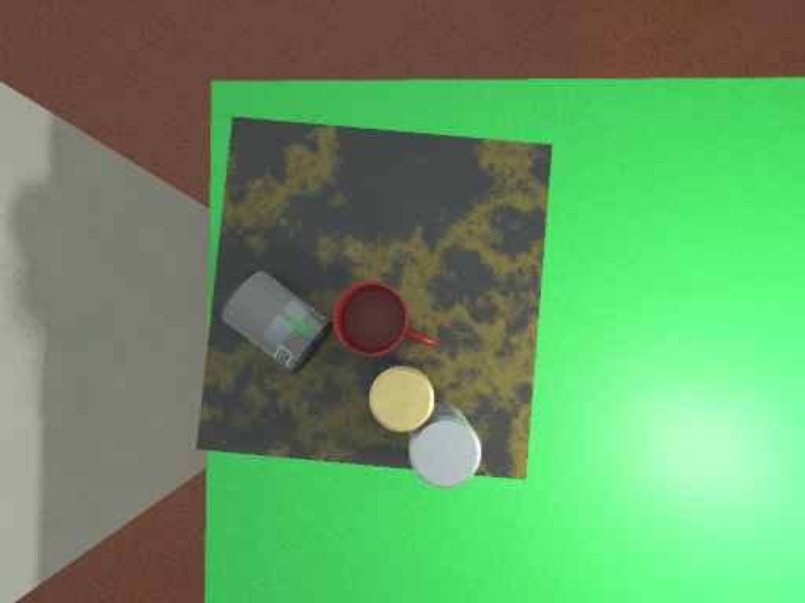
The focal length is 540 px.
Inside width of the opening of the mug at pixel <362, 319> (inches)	3.0 inches
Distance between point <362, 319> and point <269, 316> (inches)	4.7 inches
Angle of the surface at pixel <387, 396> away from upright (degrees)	90 deg
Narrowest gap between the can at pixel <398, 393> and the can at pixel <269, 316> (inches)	3.0 inches
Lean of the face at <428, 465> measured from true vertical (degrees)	89 deg
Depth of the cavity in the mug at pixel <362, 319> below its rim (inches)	2.5 inches
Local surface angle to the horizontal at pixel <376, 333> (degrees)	0 deg
